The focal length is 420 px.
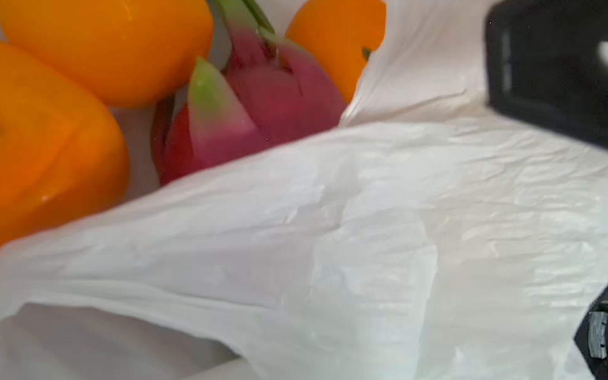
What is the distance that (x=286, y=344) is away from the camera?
11.5 centimetres

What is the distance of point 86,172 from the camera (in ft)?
0.488

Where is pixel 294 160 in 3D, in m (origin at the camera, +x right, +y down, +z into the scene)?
(-0.002, -0.008, 0.119)

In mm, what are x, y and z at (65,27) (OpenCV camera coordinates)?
(-77, -49, 143)

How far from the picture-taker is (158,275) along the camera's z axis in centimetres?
11.1

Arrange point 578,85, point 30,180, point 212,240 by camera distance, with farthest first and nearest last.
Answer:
1. point 30,180
2. point 212,240
3. point 578,85

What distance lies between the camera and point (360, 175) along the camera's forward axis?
0.401 ft

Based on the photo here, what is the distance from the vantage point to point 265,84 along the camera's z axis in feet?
0.513

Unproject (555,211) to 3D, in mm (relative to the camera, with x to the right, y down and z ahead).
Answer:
(81, 7, 130)

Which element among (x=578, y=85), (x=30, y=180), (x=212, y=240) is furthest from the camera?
(x=30, y=180)

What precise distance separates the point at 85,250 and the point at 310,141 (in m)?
0.065

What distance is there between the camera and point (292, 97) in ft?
0.501

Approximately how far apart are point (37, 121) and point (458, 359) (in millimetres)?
154

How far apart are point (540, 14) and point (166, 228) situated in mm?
94

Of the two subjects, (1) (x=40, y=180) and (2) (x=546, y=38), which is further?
(1) (x=40, y=180)

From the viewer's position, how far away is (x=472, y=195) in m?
0.129

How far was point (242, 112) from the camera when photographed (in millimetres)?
136

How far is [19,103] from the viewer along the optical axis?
0.142 meters

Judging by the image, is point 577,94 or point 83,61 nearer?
point 577,94

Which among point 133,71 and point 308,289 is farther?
point 133,71

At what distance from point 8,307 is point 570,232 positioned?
16.2cm

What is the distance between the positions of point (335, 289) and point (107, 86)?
0.350 feet
